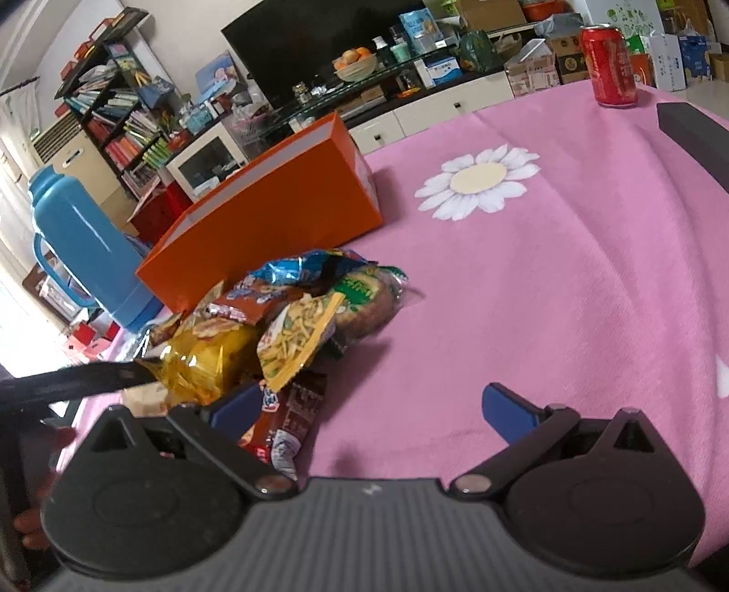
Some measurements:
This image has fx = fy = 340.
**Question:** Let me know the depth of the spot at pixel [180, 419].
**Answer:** 7.7 centimetres.

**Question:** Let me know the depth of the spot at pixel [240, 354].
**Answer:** 21.0 centimetres.

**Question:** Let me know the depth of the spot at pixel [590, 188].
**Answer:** 22.5 centimetres.

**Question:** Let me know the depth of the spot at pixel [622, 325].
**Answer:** 14.3 centimetres.

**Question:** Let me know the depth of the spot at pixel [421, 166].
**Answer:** 39.3 centimetres.

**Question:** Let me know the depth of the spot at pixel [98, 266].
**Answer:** 43.4 centimetres.

